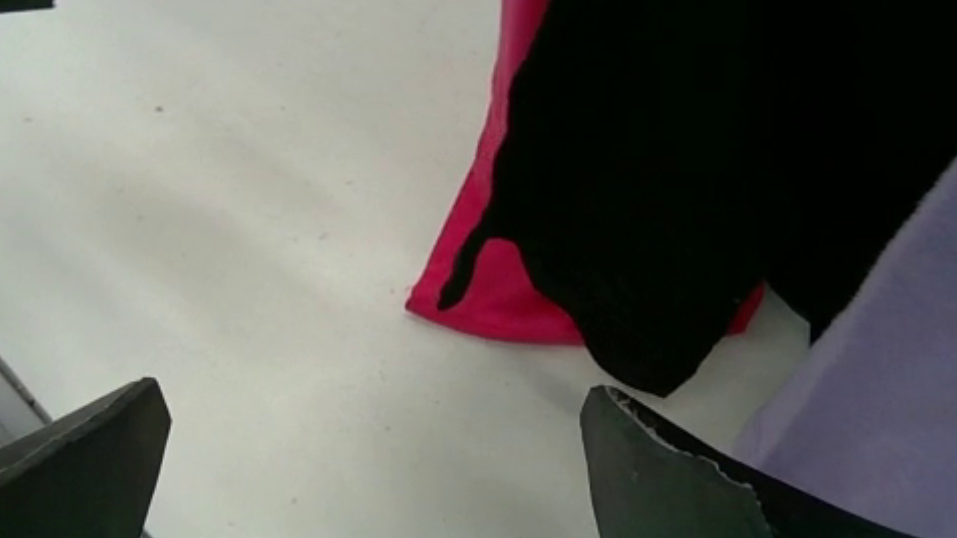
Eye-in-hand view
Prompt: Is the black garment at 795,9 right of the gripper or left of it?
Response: Right

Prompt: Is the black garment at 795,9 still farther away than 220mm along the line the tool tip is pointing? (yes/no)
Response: No

